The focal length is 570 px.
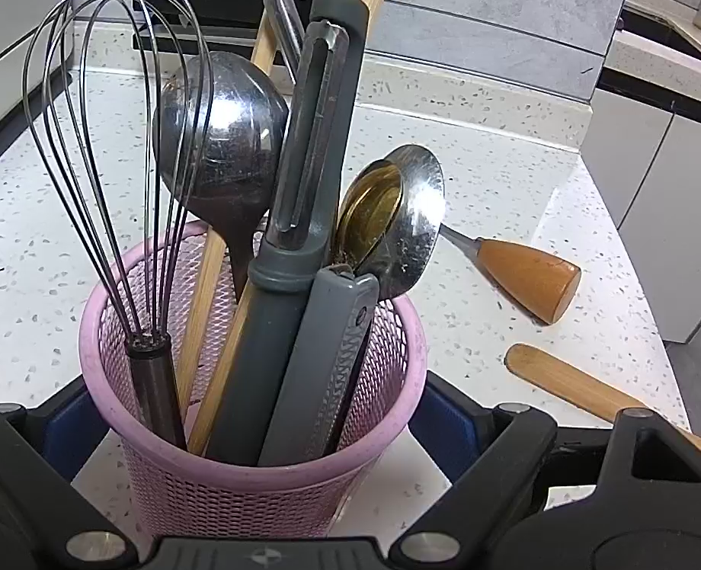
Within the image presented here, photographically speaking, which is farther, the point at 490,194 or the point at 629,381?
the point at 490,194

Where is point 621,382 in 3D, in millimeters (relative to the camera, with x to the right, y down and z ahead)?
(154, 55, 293)

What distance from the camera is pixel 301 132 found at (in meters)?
0.111

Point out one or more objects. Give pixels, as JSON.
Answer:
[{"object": "pink mesh basket", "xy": [264, 490]}]

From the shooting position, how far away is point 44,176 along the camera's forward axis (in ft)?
1.030

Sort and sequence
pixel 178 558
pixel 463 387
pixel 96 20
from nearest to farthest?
pixel 178 558 < pixel 463 387 < pixel 96 20

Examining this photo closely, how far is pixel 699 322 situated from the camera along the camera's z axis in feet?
3.953

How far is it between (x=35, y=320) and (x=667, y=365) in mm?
355

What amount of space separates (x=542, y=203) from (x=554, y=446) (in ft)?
1.087

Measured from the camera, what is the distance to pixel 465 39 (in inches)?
16.46

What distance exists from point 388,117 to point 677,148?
68.1 cm

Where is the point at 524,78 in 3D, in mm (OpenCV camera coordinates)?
(150, -168, 439)

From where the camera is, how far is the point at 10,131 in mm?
332

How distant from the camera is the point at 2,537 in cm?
5.7

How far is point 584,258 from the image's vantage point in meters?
0.363

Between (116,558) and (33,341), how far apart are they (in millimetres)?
212

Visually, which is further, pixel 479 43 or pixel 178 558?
pixel 479 43

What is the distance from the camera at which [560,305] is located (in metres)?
0.299
